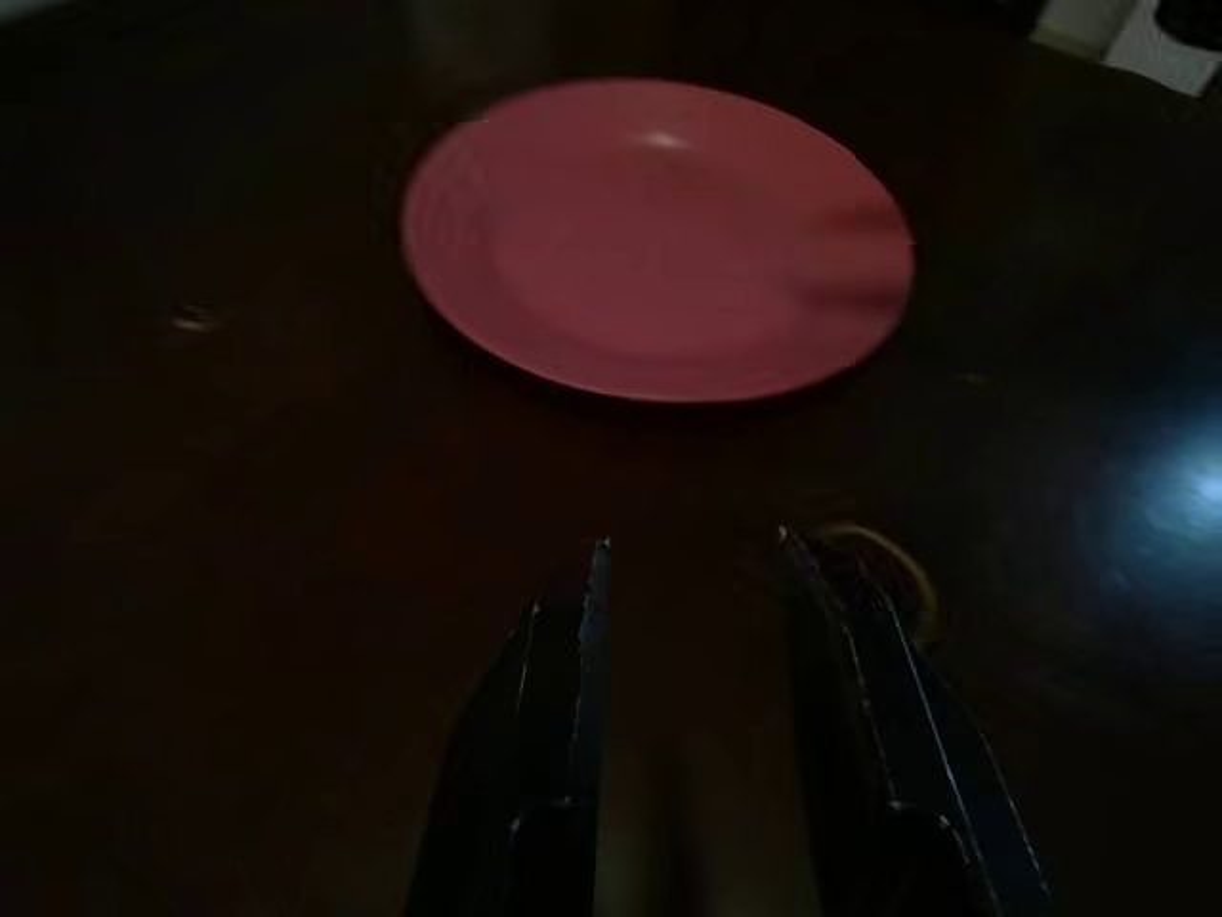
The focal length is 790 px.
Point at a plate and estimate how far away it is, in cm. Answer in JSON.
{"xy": [646, 239], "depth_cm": 33.4}
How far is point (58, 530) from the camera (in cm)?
23.2
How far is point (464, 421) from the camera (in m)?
0.27
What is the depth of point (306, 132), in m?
0.37
